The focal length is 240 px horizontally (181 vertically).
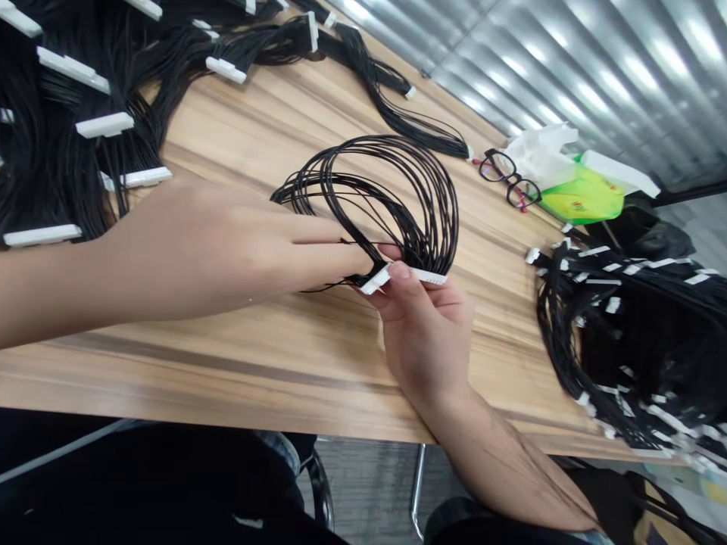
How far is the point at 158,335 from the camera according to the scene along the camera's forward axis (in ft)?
0.428

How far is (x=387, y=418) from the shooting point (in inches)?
8.75

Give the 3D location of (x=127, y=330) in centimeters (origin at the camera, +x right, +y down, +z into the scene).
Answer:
(-14.6, 4.8, 12.2)

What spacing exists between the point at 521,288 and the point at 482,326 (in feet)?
0.388

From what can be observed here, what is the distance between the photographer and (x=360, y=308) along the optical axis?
225mm

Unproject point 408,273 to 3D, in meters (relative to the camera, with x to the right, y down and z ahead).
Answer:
(0.027, 0.001, 0.162)

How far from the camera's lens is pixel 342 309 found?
214 millimetres

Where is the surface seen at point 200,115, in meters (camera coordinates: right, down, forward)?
(-0.135, -0.176, 0.174)

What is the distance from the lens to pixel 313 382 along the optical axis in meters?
0.187

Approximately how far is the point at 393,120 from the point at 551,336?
1.395 feet

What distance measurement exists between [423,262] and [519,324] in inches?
10.66

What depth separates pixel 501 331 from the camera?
0.334 meters

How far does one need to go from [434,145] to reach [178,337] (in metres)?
0.403

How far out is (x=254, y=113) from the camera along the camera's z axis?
0.672 ft

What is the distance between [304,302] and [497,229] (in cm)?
32.3

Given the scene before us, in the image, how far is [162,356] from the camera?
0.428ft

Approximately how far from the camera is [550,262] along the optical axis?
40.9 centimetres
